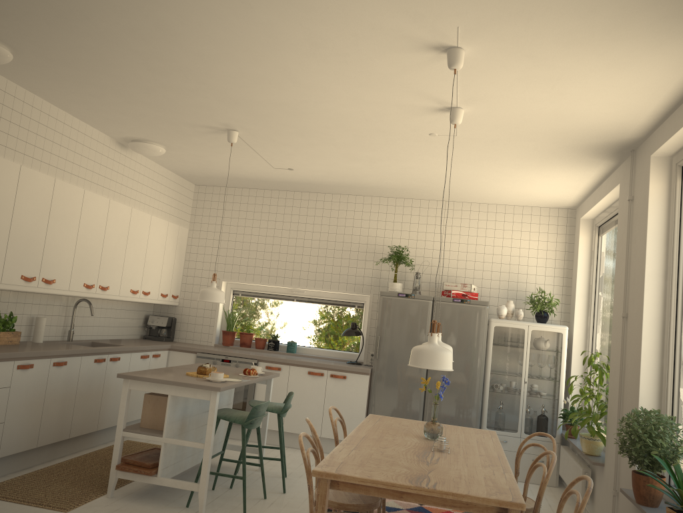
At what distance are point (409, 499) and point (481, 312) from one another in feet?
12.3

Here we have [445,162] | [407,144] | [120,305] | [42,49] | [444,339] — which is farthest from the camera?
[120,305]

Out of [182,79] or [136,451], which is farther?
[136,451]

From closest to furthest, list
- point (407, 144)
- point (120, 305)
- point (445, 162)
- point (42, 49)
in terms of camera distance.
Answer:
point (42, 49) < point (407, 144) < point (445, 162) < point (120, 305)

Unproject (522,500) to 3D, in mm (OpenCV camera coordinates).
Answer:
(747, 1023, 2439)

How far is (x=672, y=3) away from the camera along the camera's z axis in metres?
2.53

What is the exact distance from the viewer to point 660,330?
154 inches

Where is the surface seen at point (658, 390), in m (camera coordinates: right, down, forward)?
(2.07, 0.90, 3.86)

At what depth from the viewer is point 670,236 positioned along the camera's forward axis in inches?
155

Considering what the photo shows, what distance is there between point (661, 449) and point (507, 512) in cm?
140

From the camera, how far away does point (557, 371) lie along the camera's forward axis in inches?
235

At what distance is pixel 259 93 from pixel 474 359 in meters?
3.54

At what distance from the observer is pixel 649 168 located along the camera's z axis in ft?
13.3

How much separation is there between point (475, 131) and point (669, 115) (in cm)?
126

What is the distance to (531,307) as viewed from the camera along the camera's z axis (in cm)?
625

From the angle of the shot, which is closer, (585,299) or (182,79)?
(182,79)

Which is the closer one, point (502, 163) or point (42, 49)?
point (42, 49)

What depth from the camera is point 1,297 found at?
490cm

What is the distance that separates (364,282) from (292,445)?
1.98m

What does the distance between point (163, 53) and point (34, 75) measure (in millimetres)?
1258

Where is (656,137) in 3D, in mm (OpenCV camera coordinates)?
(2112, -764, 3963)

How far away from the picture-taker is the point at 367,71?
354cm

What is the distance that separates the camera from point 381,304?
6332 mm
